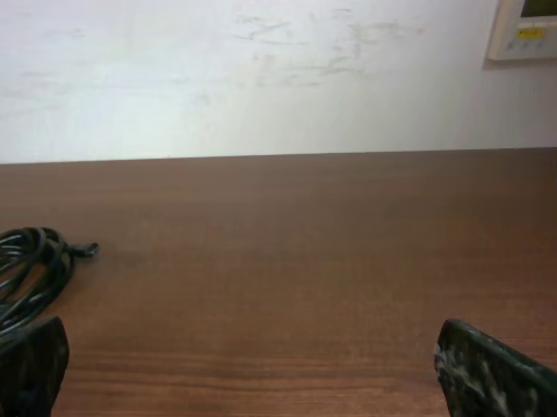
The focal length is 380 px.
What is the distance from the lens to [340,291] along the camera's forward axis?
0.351m

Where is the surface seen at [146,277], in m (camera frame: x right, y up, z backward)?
(-0.131, -0.069, -0.366)

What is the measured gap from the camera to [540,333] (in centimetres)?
31.1

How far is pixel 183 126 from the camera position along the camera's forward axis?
59.4 centimetres

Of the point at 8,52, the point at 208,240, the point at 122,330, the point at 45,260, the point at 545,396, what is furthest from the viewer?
the point at 8,52

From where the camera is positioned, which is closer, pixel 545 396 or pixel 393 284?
pixel 545 396

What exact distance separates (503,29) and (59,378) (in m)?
0.639

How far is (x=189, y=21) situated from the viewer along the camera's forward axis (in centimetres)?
51.7

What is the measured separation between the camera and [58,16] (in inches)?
19.78

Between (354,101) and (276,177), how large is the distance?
0.563ft

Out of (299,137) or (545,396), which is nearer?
(545,396)

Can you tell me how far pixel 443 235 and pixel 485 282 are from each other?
0.076 m

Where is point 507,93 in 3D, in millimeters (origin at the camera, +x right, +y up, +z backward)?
(344, 174, -589)

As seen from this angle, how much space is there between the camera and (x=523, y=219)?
45.4 cm

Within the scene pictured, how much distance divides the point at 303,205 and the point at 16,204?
1.294ft

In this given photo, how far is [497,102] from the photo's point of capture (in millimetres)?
596

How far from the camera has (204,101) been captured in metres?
0.575
